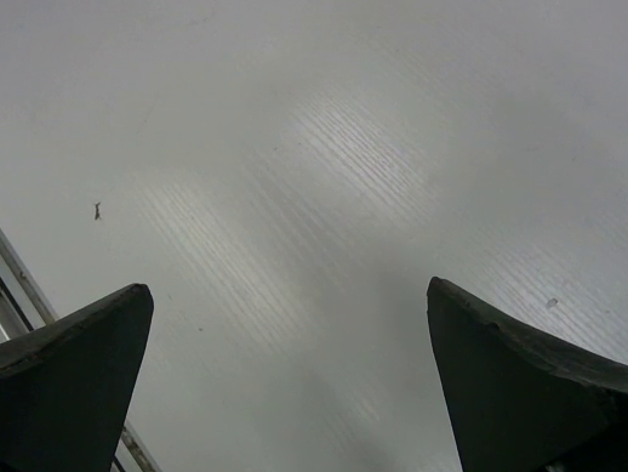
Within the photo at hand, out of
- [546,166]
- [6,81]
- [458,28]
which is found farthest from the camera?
[6,81]

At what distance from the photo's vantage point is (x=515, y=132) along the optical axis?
260 millimetres

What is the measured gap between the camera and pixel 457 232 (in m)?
0.263

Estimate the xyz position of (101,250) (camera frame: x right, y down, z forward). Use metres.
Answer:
(-0.146, 0.010, 0.325)

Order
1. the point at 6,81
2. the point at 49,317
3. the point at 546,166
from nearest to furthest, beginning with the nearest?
the point at 546,166 < the point at 49,317 < the point at 6,81

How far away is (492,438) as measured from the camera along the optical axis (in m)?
0.099

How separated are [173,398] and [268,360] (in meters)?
0.068

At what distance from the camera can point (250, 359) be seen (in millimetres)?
287

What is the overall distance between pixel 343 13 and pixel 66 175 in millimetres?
224

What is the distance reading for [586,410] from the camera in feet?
0.216

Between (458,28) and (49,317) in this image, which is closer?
(458,28)

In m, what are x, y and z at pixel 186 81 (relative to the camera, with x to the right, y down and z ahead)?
(-0.087, -0.105, 0.322)

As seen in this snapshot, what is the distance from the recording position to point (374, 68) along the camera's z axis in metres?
0.287

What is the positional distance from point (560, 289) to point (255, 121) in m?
0.200

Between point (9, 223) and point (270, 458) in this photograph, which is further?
point (9, 223)

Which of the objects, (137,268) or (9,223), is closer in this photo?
(137,268)

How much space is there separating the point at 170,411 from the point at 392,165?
20.3 centimetres

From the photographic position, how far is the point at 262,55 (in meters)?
0.308

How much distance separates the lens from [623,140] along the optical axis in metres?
0.245

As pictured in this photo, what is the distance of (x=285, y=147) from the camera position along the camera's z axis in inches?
11.67

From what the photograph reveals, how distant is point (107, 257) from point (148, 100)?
0.112 meters

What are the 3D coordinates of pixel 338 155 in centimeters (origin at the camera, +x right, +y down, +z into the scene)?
(1.5, -4.8, 28.6)

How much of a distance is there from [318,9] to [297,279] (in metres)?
0.171
